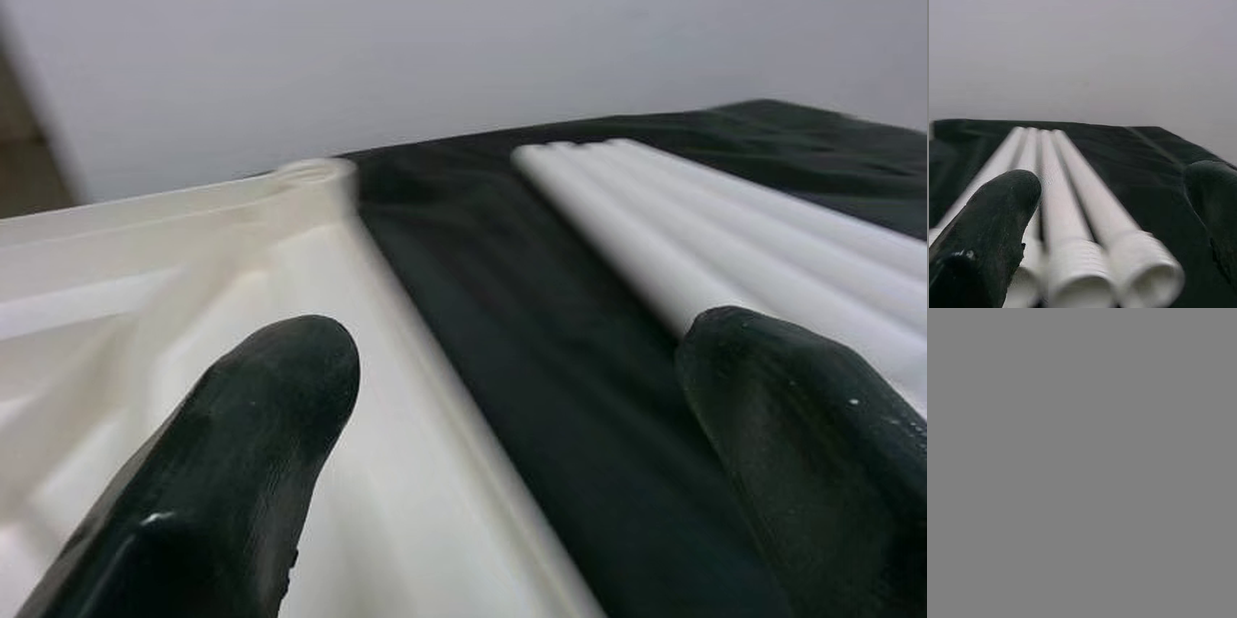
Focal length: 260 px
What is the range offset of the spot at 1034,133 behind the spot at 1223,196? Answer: 0.445 metres
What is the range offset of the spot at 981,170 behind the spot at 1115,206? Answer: 0.160 metres
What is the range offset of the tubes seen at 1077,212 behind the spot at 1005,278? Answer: 0.171 metres
